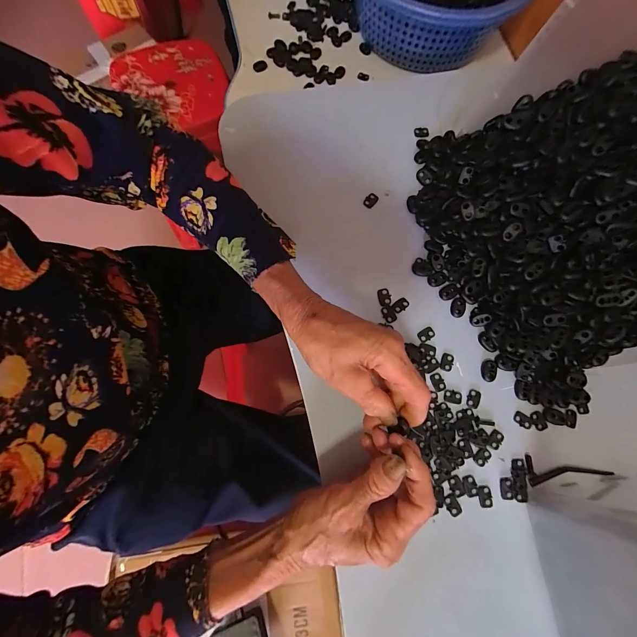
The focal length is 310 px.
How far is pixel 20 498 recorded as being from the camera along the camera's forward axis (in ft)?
0.743

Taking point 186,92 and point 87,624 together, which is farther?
point 186,92

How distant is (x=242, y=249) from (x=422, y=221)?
0.210 metres

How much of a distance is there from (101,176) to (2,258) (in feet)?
0.282

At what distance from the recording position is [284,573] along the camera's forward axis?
0.755 feet

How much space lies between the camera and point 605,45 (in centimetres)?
29.2

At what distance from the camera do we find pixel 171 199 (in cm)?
27.7

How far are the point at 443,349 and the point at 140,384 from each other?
13.31 inches

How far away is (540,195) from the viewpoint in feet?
1.019

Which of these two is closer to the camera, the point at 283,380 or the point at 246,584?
the point at 246,584

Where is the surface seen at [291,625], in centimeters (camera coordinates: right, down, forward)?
(-4.0, 45.3, 45.9)

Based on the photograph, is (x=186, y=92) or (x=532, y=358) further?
(x=186, y=92)

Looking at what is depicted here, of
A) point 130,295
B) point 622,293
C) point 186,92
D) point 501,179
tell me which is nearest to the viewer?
point 622,293

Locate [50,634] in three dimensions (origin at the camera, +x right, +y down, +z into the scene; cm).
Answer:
(-20.3, 23.9, 23.6)

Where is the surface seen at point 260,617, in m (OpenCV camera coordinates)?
(-0.083, 0.429, 0.447)

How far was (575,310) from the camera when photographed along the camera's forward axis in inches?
11.87

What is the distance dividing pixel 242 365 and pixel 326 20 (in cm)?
86.5

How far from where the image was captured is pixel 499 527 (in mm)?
289

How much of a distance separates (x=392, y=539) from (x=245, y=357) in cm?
86.4

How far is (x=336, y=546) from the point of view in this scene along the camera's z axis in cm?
21.8

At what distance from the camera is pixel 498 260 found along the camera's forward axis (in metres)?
0.322

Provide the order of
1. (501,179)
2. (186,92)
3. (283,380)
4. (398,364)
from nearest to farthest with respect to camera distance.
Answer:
(398,364), (501,179), (186,92), (283,380)

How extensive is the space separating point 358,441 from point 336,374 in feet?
0.348
